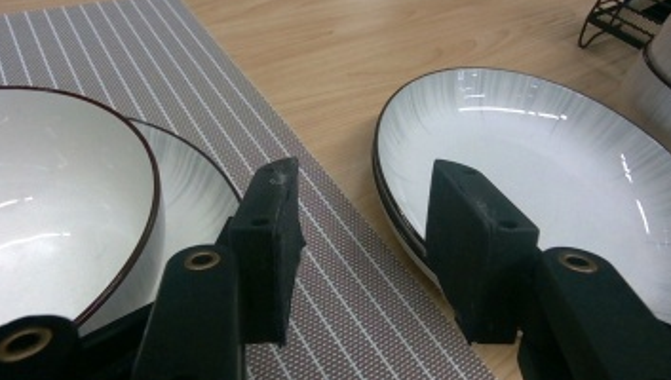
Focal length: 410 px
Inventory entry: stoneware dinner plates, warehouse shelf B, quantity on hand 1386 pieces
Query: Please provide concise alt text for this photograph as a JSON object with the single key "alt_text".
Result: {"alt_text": "A dark two-fingered gripper above a table set with plates, a bowl and a placemat"}
Query: Please tell me the depth of the point near <194, 189> as seen from the camera. Tell me briefly.
Result: Estimated at 198 millimetres.
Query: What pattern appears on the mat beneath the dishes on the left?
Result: Light stripes on a grey-brown weave
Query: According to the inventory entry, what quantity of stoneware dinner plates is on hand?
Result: 1386 pieces
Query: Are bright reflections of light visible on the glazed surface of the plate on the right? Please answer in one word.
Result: Yes
Query: Please tell me the depth of the wide white plate near <540, 160> as seen from the camera. Tell me briefly.
Result: Somewhere near 260 millimetres.
Query: What is the true 3D distance from the wide white plate near <540, 160> to the point near <194, 189>? Tell me briefly.
Result: Best guess: 206 millimetres.
